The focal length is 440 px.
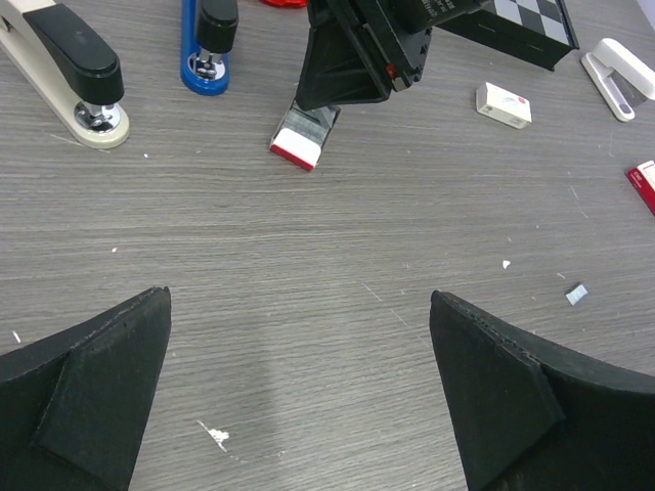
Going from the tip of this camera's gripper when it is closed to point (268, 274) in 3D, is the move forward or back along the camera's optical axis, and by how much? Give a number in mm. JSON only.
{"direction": "forward", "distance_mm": 149}

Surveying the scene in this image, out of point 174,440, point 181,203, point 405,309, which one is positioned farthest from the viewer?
point 405,309

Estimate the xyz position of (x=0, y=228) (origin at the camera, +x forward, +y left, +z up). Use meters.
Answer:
(0.242, 0.187, 0.010)

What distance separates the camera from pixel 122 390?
107 mm

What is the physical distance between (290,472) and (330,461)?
0.085 feet

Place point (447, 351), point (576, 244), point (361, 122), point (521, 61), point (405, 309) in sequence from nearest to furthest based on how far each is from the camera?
point (447, 351) → point (405, 309) → point (361, 122) → point (576, 244) → point (521, 61)

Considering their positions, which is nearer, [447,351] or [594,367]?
[594,367]

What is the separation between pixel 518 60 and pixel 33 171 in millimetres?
527

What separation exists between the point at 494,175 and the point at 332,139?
0.568 feet

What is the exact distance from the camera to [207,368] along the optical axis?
0.26m

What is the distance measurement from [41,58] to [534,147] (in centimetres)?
45.7

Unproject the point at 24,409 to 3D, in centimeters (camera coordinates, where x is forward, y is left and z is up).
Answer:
(6.9, 5.0, -2.7)

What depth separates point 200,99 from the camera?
33.3cm

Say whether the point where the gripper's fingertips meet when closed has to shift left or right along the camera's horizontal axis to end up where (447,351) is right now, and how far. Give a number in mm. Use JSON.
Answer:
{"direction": "right", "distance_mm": 45}

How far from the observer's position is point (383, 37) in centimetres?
24.2

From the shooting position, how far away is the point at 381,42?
244 mm

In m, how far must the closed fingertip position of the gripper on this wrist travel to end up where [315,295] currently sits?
0.16

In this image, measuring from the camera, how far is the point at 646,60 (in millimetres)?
688

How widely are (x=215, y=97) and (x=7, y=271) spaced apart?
189 mm

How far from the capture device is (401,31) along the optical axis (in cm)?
24.7

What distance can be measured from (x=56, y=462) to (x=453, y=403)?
0.323ft

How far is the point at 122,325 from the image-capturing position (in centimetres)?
10.8

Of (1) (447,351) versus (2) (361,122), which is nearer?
(1) (447,351)

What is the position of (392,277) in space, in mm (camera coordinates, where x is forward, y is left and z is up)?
(339, -49, -25)

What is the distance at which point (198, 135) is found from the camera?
320mm

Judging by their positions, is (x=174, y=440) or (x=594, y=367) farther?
(x=174, y=440)

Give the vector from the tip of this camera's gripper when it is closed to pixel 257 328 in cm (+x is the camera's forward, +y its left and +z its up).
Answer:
(13.1, 3.5, -3.4)
